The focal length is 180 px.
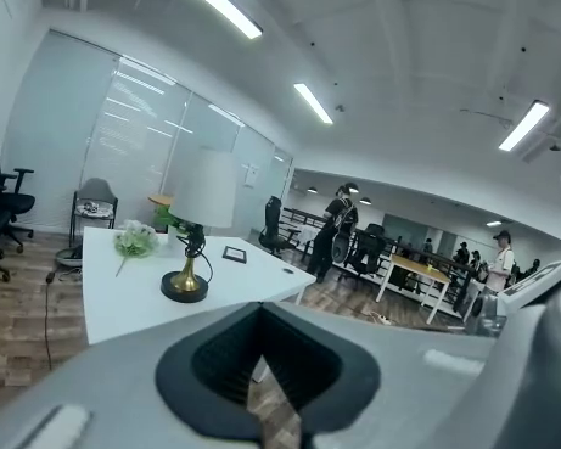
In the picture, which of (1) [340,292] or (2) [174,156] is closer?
(2) [174,156]

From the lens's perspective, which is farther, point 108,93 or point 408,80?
point 408,80

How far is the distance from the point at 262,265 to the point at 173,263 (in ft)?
1.32

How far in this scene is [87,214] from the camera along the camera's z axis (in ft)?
4.02

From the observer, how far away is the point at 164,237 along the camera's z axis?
2.381ft

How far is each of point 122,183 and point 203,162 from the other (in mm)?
2354

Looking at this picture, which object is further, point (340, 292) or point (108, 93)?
point (340, 292)

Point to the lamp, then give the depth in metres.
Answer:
[192,217], 0.352 metres

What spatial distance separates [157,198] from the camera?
183.2 cm

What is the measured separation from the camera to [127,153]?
5.650 ft

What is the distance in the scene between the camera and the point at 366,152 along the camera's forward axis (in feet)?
11.92

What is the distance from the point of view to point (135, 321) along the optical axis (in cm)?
26.8

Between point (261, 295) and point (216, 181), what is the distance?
386 mm

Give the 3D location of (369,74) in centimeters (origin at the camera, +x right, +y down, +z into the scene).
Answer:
(160.4, -250.8, 245.4)

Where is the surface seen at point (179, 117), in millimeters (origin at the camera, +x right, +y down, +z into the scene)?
(-1398, -1509, 2086)

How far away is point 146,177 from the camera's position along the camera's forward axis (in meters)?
2.02

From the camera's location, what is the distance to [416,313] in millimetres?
2556

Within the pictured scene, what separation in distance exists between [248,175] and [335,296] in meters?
2.61
